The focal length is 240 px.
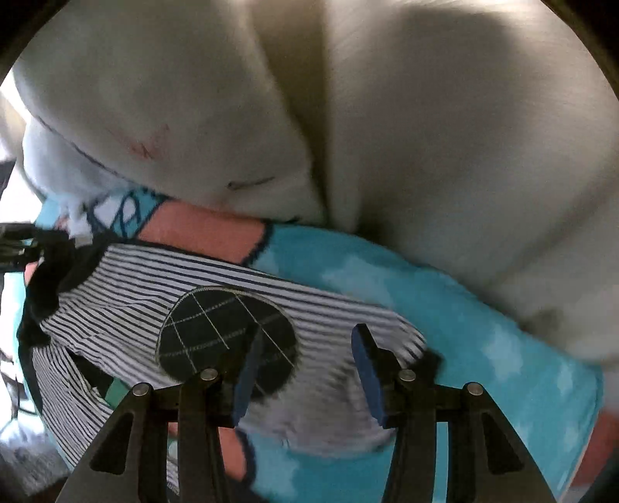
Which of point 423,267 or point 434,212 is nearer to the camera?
point 434,212

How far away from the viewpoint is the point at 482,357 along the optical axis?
0.490 ft

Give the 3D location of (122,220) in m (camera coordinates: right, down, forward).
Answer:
(-0.210, -0.049, 0.205)

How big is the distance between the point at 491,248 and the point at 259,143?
15.5 cm

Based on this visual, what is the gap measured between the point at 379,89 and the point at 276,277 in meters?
0.140

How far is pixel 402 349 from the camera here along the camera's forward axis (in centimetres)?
15.6

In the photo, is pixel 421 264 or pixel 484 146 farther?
pixel 421 264

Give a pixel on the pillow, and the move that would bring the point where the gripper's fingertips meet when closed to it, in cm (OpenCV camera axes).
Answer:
(426,136), offset (5.2, -9.4, -4.3)

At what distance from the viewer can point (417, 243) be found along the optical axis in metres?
0.160

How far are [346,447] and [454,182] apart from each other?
0.179m

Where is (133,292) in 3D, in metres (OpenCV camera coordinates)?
(-0.160, 0.026, 0.175)

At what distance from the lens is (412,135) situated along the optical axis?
0.089 meters

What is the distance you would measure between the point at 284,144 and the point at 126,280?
7.51 inches

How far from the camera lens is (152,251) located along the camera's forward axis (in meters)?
0.188

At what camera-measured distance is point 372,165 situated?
0.116 meters

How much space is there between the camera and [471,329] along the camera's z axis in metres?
0.160

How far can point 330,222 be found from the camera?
0.185 m

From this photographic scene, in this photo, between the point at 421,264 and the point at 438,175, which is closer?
the point at 438,175
